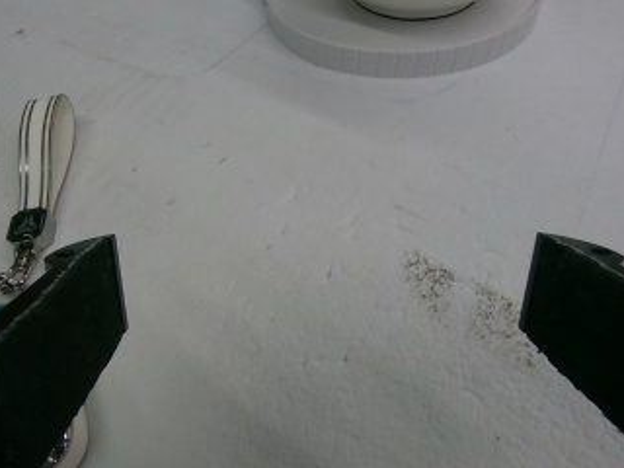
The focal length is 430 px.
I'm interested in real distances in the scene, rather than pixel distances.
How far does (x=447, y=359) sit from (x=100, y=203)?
0.16m

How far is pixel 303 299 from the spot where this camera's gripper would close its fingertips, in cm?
4.6

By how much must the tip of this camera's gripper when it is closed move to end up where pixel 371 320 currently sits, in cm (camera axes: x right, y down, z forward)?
(2.1, 2.4, 3.7)

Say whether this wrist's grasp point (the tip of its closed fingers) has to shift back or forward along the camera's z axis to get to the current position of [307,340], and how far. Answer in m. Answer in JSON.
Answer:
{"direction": "forward", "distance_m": 0.033}

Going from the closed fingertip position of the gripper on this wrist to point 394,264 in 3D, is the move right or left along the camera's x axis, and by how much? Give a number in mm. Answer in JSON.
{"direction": "right", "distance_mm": 32}

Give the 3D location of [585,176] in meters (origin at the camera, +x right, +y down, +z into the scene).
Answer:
(0.113, -0.024, 0.185)

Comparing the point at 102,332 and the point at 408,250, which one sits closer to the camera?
the point at 102,332

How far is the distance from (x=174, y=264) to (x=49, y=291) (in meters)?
0.10

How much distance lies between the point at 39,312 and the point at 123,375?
0.293 feet

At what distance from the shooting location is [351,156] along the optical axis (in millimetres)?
198

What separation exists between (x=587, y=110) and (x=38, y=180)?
258 millimetres

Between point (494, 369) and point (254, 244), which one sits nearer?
point (494, 369)

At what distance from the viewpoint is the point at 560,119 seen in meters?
0.21

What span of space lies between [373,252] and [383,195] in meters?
0.03

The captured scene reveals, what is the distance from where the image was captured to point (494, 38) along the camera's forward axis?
0.757 feet

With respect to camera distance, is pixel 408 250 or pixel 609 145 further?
pixel 609 145

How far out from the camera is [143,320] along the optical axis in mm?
151

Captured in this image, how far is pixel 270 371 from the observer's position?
13.9 centimetres

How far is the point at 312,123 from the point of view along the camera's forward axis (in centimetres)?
21.3

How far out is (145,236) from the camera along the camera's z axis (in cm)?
17.5

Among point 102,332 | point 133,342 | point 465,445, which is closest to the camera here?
point 102,332

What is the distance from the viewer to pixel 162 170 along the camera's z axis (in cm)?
19.8

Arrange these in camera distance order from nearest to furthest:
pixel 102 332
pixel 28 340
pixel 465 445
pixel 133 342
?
pixel 28 340 → pixel 102 332 → pixel 465 445 → pixel 133 342

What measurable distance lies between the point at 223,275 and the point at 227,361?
0.03 meters

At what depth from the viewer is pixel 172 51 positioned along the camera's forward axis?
261mm

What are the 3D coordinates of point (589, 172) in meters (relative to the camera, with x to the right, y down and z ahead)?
(0.116, -0.026, 0.187)

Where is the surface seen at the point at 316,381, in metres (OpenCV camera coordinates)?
(0.001, 0.048, 0.137)
